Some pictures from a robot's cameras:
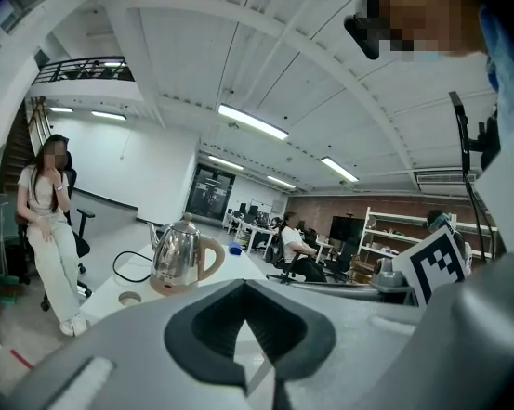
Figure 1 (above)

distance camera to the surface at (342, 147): 2.62m
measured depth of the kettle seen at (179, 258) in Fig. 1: 0.32m
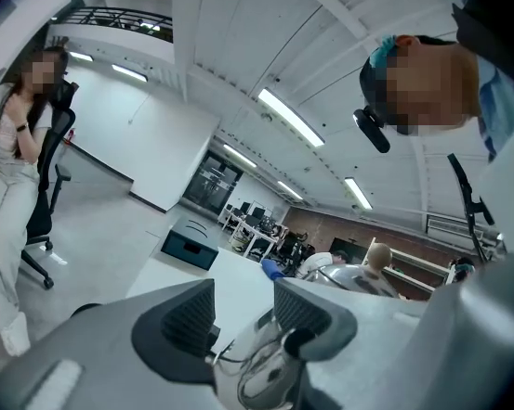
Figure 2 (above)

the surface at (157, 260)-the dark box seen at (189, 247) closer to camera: The surface at (157, 260)
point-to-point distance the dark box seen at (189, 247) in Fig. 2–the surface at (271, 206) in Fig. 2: 4.50m
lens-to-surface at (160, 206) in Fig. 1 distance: 3.17m
